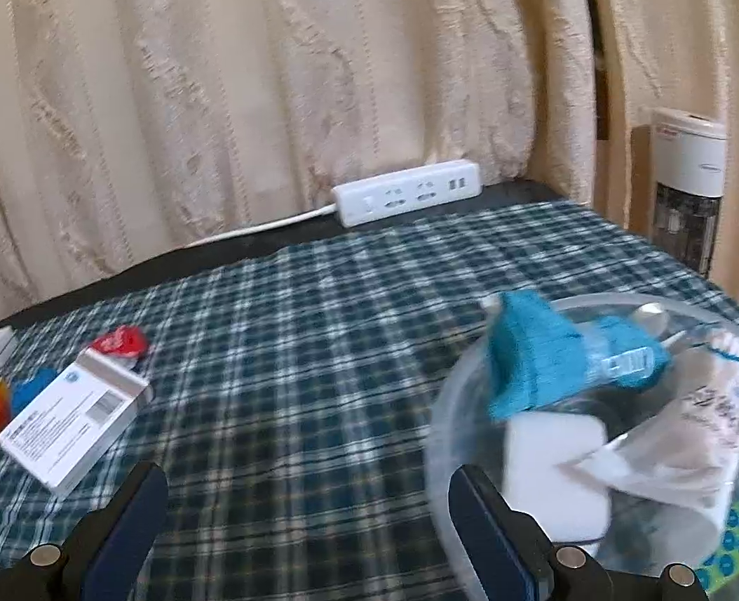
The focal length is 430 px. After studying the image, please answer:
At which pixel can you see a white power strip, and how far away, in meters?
(407, 192), 0.504 meters

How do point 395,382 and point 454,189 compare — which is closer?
point 395,382

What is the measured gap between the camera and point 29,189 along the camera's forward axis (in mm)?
410

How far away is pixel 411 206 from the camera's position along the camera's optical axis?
1.674 ft

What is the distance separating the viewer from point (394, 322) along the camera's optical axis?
0.31 metres

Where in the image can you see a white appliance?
(688, 184)

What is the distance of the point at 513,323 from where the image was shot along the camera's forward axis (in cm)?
19.1

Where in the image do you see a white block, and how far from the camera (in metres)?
[551,479], 0.148 metres

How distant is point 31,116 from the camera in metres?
0.37

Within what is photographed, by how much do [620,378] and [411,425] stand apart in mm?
111

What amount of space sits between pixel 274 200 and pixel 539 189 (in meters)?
0.34

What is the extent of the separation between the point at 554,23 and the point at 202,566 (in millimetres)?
590

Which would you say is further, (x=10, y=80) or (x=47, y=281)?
(x=47, y=281)

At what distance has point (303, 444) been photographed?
219mm

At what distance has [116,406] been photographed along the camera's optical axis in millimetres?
238

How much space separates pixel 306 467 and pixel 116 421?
13.1 centimetres

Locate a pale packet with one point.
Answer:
[684,444]

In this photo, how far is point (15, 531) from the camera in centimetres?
16.7

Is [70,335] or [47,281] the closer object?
[70,335]

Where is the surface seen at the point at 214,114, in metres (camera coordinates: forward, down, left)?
(0.436, -0.216, 0.166)

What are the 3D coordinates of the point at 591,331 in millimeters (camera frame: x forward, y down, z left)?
(186, 12, -106)
